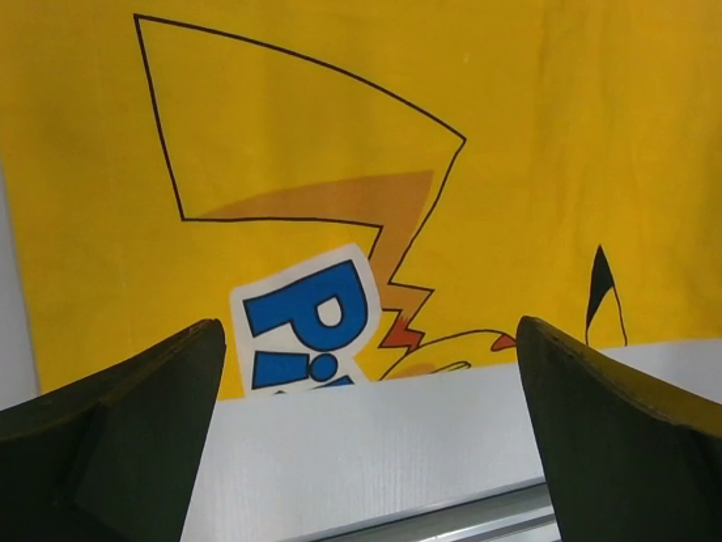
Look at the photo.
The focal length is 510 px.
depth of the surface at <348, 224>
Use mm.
Roughly 275 mm.
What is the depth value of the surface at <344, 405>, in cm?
About 31.4 cm from the camera.
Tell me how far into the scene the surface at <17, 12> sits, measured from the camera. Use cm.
That's 20.2 cm.
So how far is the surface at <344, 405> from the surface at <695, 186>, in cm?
Somewhere around 27.8 cm.
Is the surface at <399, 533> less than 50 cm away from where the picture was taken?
yes
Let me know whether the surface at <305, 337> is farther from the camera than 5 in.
yes
